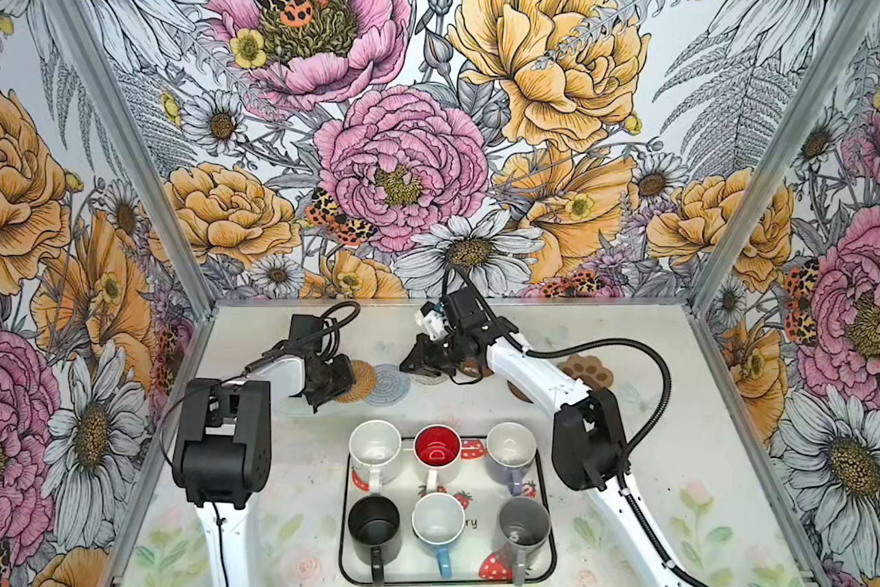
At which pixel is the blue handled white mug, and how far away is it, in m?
(438, 519), 0.859 m
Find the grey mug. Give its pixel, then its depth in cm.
(523, 525), 86.0 cm
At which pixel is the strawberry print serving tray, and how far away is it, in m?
(469, 528), 0.892 m
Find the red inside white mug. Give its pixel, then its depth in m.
(437, 447), 0.965 m
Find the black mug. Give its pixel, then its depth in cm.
(374, 525), 87.5 cm
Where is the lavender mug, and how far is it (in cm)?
(510, 449), 96.6 cm
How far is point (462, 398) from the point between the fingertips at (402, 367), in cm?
13.9
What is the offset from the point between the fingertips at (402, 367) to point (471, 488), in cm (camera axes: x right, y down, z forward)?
13.1, 21.3, -12.3
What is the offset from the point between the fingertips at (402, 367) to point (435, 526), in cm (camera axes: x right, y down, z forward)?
6.7, 25.9, -18.9
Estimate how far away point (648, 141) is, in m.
0.991
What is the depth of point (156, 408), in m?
1.070
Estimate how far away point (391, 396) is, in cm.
106.9
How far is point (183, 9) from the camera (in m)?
0.822
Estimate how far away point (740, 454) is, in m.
1.008
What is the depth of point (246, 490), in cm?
57.6
